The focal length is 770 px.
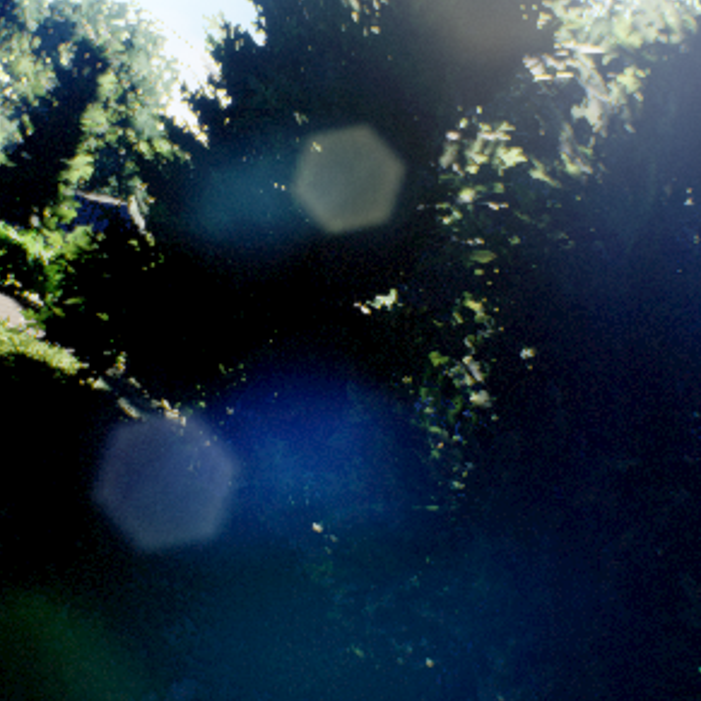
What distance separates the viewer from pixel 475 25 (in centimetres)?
1182

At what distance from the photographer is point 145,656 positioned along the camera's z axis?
6.33m

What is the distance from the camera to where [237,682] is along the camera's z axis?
263 inches

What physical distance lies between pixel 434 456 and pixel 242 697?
2.81 meters

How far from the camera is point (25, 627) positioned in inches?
219

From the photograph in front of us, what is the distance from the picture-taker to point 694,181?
29.8 feet

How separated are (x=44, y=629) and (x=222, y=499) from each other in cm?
692

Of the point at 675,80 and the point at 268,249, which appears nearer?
the point at 675,80

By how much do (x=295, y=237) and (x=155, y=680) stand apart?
7265 millimetres

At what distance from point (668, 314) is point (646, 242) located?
28.9 inches

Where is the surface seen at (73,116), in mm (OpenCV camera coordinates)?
(-17963, -15089, 47419)

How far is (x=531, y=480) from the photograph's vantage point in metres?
7.56

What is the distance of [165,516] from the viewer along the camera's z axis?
10.0m

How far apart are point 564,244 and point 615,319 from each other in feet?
7.01

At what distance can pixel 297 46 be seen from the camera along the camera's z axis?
14704 mm

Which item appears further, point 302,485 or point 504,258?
point 302,485

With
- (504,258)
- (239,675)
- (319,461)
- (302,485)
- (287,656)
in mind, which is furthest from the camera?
(302,485)

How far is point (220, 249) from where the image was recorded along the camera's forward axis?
12836mm

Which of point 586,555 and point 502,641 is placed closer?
point 586,555

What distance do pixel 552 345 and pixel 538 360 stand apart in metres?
0.47

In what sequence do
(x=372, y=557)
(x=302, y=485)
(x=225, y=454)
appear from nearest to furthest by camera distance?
(x=372, y=557) → (x=225, y=454) → (x=302, y=485)

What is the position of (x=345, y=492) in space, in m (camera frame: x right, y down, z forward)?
(-0.10, 1.65, 9.16)

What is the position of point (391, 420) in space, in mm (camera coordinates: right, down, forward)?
(395, 727, 8293)
